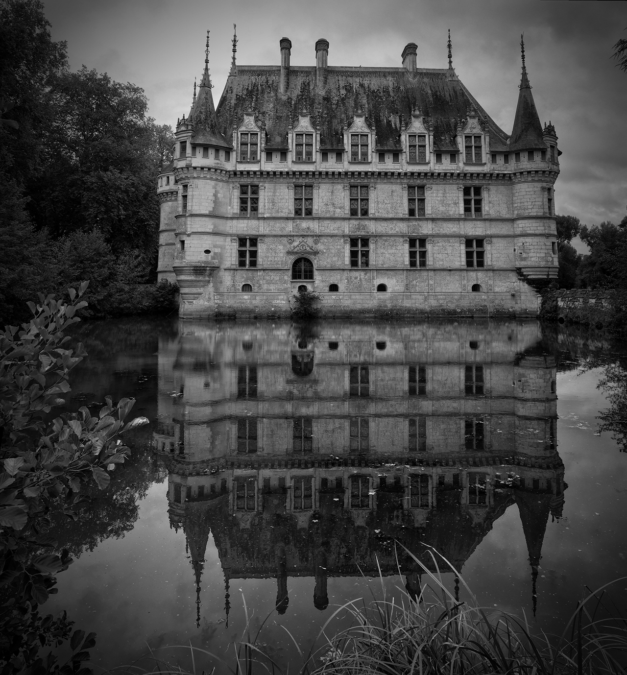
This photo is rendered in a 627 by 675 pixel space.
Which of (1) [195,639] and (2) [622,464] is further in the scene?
(2) [622,464]

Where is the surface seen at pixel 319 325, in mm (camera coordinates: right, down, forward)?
(322, -687, 26688)

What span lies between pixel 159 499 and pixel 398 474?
101 inches

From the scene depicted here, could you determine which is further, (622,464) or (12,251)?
(12,251)

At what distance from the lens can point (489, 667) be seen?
2.03 metres

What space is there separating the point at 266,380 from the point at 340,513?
646 cm

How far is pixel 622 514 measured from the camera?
424cm

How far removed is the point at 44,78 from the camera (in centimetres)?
2395

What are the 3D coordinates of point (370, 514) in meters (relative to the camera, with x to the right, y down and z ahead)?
(0.52, 1.63, 4.30)

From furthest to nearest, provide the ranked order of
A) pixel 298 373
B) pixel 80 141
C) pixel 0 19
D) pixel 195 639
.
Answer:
pixel 80 141, pixel 0 19, pixel 298 373, pixel 195 639

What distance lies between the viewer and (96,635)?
107 inches

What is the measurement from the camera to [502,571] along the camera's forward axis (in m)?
3.42

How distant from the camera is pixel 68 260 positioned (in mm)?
25891

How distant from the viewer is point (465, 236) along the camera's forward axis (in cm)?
3206

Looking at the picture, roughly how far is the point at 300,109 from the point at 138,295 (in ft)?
57.1

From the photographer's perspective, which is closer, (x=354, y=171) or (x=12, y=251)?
(x=12, y=251)

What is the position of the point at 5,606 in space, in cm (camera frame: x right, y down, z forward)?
(-166, 145, 252)

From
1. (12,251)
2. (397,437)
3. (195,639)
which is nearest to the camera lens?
(195,639)

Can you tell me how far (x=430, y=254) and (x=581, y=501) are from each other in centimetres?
2890

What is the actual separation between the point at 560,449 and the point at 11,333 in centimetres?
608

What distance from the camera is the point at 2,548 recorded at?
243 centimetres

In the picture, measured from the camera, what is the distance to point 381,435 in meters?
6.77

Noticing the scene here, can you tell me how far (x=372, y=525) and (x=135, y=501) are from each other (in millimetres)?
2364
